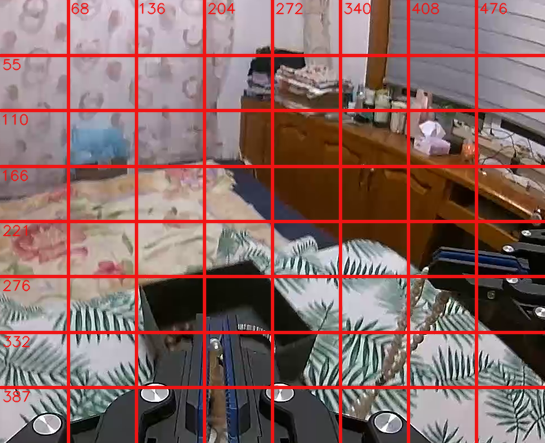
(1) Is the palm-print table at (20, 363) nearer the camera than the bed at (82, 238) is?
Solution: Yes
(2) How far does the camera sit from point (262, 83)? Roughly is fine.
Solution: 7 feet
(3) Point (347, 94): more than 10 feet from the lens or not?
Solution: No
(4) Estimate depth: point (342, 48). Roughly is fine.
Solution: 6 feet
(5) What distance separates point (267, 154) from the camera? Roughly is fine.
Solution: 7 feet
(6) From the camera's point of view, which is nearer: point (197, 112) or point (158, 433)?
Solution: Point (158, 433)
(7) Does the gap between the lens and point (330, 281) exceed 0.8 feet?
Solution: Yes
